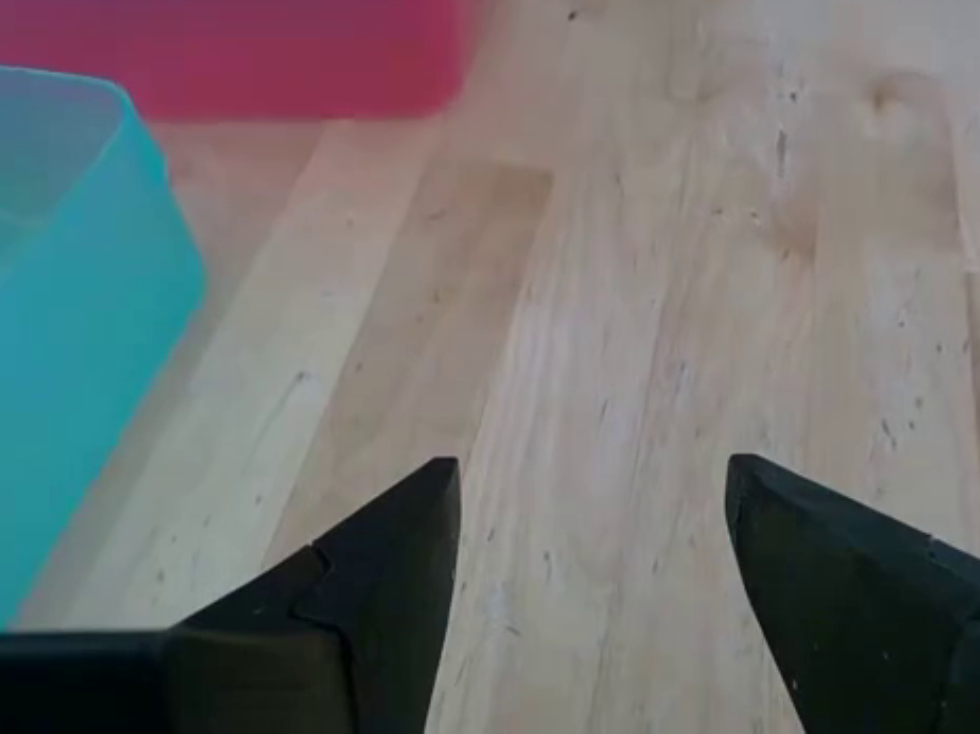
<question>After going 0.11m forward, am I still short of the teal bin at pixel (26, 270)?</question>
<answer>No.</answer>
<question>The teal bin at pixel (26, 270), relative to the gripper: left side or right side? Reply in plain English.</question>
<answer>The side of the gripper that the teal bin at pixel (26, 270) is on is the left.</answer>
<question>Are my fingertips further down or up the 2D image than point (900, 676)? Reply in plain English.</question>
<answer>In the 2D image, the fingertips appear further up.</answer>
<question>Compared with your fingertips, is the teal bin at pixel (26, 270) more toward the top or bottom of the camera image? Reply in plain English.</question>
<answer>The teal bin at pixel (26, 270) is nearer the top of the camera image than the fingertips.</answer>
